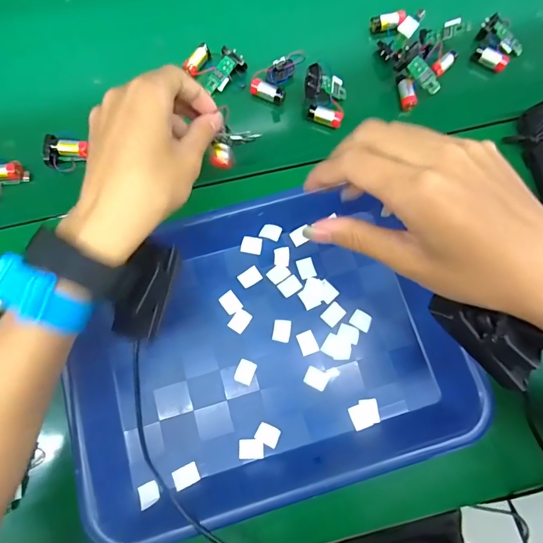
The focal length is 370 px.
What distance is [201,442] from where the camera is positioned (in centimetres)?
32.4

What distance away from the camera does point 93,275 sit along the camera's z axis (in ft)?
0.684

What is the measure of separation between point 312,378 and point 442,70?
362 millimetres

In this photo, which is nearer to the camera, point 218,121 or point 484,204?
point 484,204

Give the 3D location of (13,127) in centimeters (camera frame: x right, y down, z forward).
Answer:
(-28.4, -15.9, 40.7)

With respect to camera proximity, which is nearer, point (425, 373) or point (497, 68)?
point (425, 373)

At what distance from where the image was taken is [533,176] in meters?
0.392

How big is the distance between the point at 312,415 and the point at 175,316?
15.4 cm

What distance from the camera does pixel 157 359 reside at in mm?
339

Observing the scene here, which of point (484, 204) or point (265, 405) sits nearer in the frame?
point (484, 204)

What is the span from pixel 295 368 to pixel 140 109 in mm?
241

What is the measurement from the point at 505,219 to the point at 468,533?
498mm

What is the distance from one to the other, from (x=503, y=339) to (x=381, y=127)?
13.2 centimetres

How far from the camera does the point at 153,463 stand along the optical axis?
31.5 centimetres

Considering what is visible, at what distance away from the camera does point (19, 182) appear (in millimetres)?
385

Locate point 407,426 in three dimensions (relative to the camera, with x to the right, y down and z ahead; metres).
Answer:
(0.123, 0.140, 0.338)

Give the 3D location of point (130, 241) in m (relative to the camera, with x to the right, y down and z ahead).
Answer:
(-0.082, -0.018, 0.216)

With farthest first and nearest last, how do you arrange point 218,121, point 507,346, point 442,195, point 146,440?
point 146,440, point 218,121, point 507,346, point 442,195

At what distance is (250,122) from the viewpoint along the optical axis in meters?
0.458

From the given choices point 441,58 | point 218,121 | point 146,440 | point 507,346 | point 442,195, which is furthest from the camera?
point 441,58

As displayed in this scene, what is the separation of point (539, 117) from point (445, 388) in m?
0.296

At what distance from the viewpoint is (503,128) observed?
0.411 m

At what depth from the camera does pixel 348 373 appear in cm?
34.0
